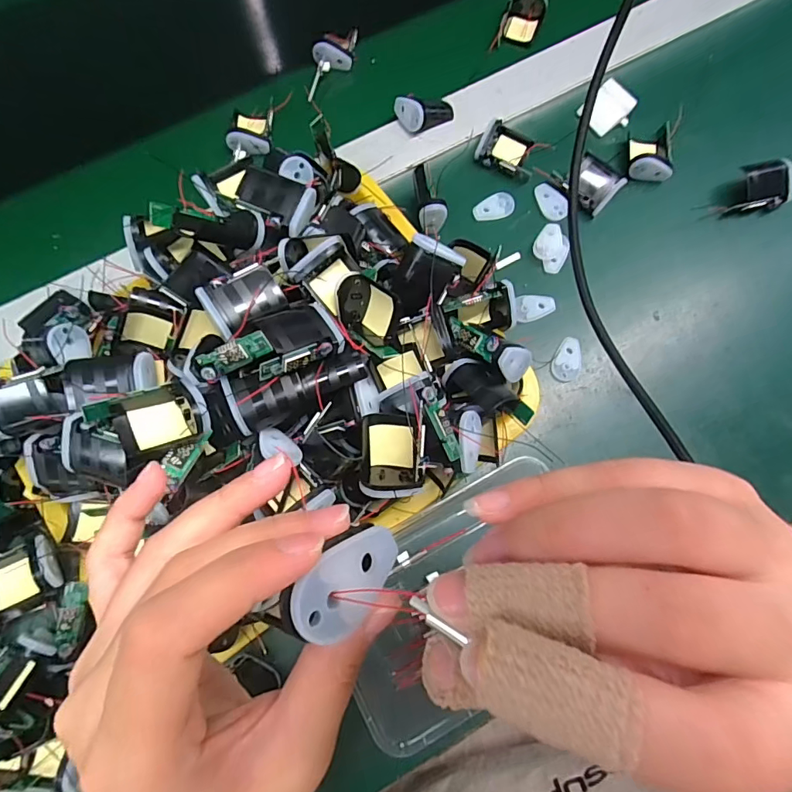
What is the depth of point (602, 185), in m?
0.38
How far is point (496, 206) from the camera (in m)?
0.40
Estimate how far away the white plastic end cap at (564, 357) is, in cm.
36.8
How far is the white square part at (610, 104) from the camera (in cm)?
41.1
